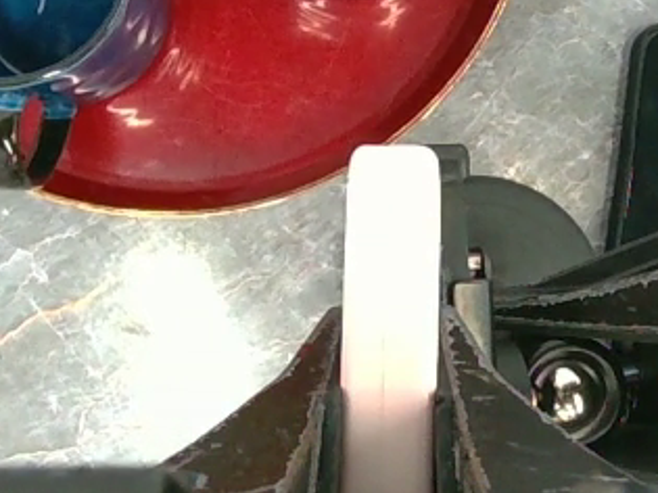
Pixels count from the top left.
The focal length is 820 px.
depth at the spot at pixel (x=364, y=287) ... 4.4in
the spot at pixel (x=193, y=268) depth ... 14.3in
d(the spot at pixel (x=308, y=427), the spot at pixel (x=458, y=132)) ... 11.3in
depth of the spot at pixel (x=308, y=427) ... 3.6in
which nearer the spot at pixel (x=458, y=132) or the spot at pixel (x=560, y=351) ... The spot at pixel (x=560, y=351)
the spot at pixel (x=560, y=351) to the spot at pixel (x=53, y=111) dist ... 9.2in
the spot at pixel (x=489, y=113) depth from viewpoint ... 14.2in
the spot at pixel (x=53, y=111) distance to camera ... 13.1in
